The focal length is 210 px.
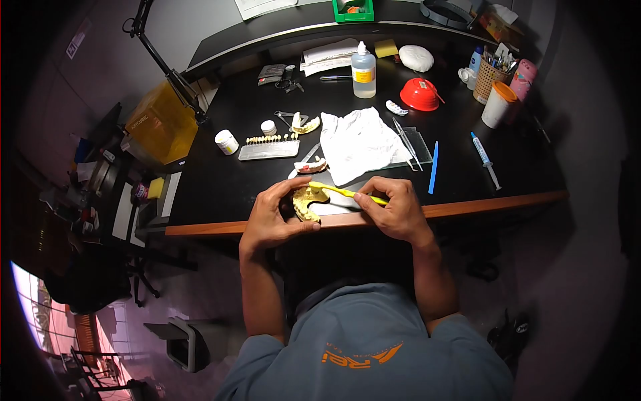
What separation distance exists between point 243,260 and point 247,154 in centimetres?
25.2

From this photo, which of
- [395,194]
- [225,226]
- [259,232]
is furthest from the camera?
[225,226]

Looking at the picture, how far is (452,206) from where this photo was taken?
1.108 feet

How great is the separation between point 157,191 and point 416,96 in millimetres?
1096

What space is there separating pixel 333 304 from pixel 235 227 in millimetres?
270

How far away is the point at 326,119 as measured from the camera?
0.417 metres

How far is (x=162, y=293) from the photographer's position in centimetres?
116.8

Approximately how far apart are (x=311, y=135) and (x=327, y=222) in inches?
8.34

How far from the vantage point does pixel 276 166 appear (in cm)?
42.7

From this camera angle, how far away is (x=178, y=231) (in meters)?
0.407

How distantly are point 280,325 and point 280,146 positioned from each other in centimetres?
39.4

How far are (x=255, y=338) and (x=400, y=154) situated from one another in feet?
1.551

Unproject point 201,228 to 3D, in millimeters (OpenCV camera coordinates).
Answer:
(-266, 46, 400)

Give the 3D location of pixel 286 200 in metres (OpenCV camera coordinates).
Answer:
(-0.065, -0.013, 0.388)

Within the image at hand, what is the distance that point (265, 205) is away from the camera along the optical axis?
322 millimetres

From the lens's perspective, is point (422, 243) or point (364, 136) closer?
point (422, 243)

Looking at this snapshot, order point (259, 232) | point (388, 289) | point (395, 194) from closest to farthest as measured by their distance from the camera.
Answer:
point (395, 194) < point (259, 232) < point (388, 289)

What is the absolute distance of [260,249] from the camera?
1.070 ft

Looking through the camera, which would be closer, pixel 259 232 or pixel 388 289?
pixel 259 232

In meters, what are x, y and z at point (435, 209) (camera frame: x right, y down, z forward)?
(0.213, 0.005, 0.338)

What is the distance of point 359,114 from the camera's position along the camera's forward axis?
44.8 centimetres

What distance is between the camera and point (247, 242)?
1.051 feet
